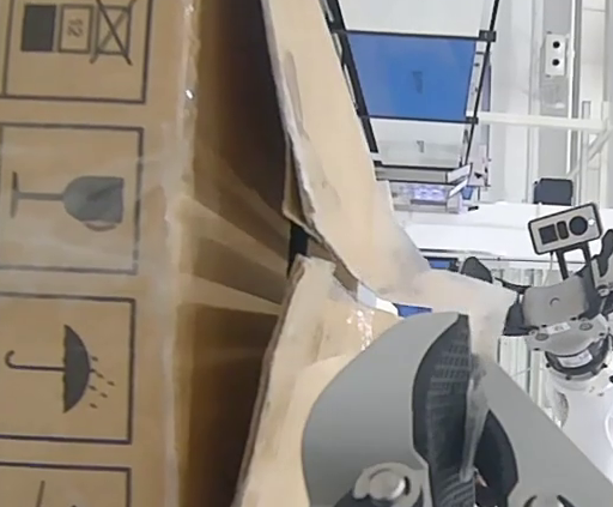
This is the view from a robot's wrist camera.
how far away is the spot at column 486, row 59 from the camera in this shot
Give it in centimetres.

455.3 centimetres.

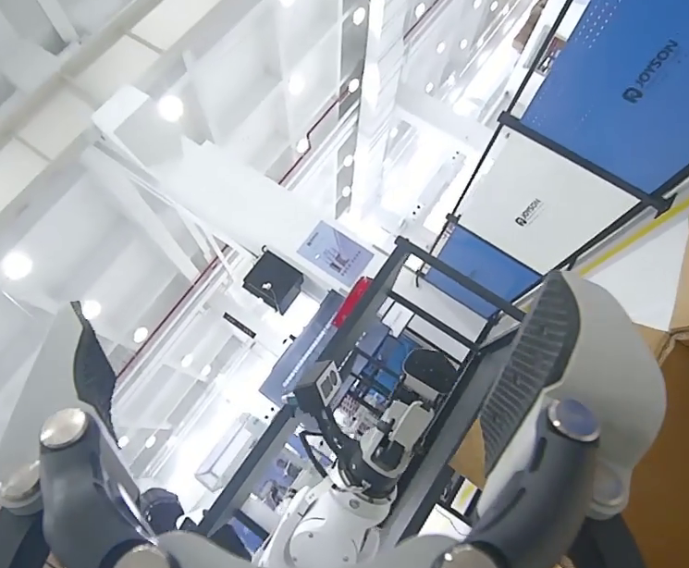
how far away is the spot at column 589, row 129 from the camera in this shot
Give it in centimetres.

240.8 centimetres.

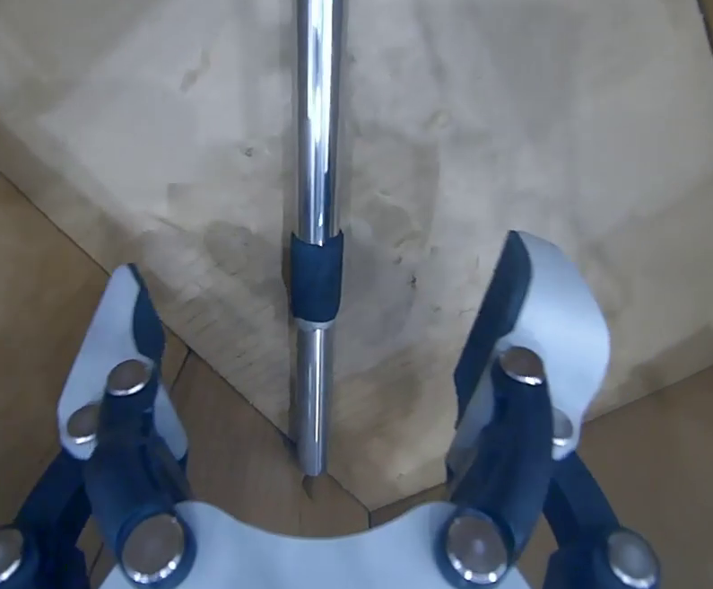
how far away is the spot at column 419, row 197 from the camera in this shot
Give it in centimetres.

15.6 centimetres.

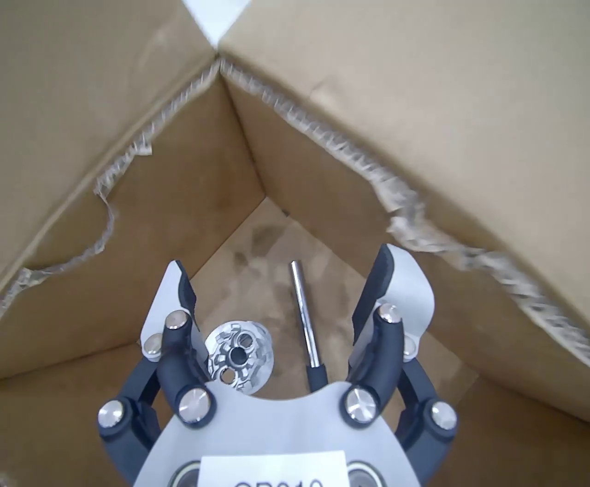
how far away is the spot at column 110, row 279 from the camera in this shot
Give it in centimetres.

15.7 centimetres.

